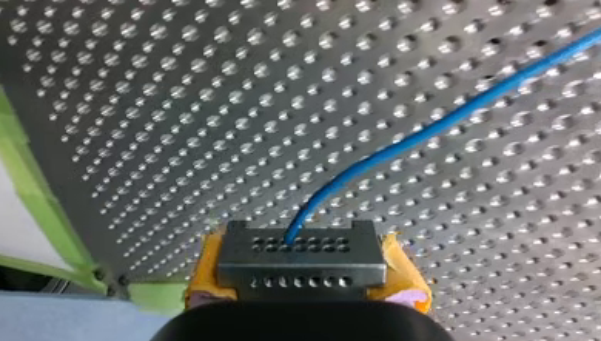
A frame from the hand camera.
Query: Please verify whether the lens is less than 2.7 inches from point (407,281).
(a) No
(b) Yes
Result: (a) No
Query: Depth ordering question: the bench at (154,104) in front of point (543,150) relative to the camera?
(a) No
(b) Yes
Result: (a) No
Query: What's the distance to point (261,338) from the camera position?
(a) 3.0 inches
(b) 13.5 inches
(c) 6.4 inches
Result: (a) 3.0 inches
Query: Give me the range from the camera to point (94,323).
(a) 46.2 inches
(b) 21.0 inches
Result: (b) 21.0 inches
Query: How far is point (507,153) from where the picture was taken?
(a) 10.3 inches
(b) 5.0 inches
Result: (a) 10.3 inches
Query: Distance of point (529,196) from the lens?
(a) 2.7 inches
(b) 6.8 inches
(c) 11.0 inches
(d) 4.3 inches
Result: (c) 11.0 inches
